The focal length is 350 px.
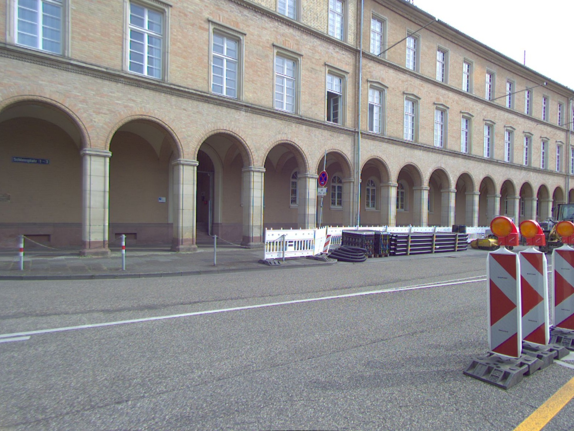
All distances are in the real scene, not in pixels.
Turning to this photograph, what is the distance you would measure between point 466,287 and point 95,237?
11289 millimetres

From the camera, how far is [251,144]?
15.3 meters

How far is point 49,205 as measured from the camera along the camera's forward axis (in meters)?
13.9

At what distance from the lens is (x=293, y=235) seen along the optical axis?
40.6 ft

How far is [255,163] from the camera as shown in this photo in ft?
50.7

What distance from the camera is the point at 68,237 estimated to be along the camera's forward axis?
1426 centimetres

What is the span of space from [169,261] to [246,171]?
6002 millimetres

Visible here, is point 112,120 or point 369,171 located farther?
point 369,171

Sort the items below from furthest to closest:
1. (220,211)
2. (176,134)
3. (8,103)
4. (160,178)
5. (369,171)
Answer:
(369,171) → (220,211) → (160,178) → (176,134) → (8,103)

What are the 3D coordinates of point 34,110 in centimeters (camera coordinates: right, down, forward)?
(-923, -368, 1343)

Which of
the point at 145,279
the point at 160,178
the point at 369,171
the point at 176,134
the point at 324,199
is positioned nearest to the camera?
the point at 145,279

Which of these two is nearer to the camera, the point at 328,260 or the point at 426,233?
the point at 328,260

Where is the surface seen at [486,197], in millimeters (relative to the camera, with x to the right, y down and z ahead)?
(15990, -1409, 27650)

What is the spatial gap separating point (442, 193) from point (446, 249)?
26.5ft

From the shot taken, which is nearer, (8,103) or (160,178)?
(8,103)

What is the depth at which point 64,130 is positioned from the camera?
1416 centimetres

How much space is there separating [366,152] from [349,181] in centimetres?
200

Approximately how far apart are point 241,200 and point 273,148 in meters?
3.21

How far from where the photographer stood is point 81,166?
11894mm

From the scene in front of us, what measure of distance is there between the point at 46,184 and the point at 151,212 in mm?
3931

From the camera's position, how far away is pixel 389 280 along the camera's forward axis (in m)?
8.59

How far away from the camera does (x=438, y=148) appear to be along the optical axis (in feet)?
75.8

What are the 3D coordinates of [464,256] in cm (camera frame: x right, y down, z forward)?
(758, 166, 1471)
